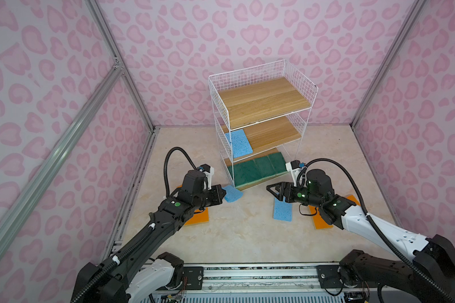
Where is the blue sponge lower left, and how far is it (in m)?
(240, 145), 0.804 m
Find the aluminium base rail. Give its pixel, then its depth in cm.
(304, 277), 76.2 cm
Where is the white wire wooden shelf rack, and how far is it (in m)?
(258, 110), 0.700 m
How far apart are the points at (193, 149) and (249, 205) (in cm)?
42.3
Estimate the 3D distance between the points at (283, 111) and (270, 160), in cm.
39.8
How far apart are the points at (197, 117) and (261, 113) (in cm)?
61.9
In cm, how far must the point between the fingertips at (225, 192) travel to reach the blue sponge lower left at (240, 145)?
19.2
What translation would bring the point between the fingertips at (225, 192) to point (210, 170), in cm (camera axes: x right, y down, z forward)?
-5.0, -9.1, -5.2
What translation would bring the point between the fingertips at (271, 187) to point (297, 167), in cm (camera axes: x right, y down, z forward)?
8.2, -8.4, -6.5
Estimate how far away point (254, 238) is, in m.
0.841
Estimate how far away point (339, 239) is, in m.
0.836
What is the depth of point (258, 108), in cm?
70.7
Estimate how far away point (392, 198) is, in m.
0.975
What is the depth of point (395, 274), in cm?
51.1
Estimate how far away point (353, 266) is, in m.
0.635
